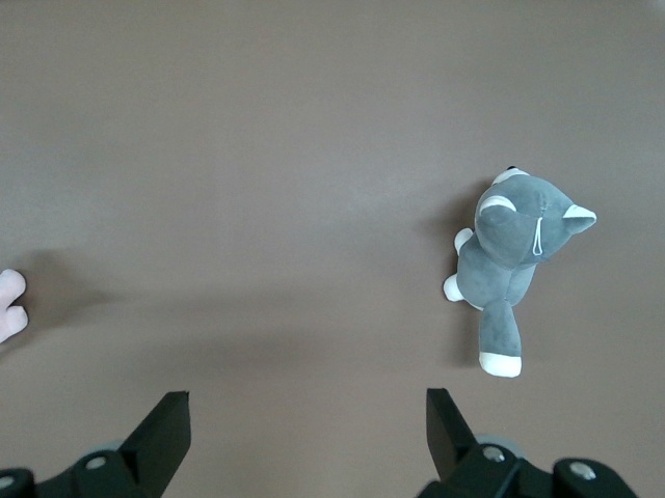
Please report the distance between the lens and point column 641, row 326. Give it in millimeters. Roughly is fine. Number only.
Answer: 637
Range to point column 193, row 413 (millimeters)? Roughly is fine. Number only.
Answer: 615
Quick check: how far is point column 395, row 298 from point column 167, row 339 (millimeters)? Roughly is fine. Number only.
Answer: 353
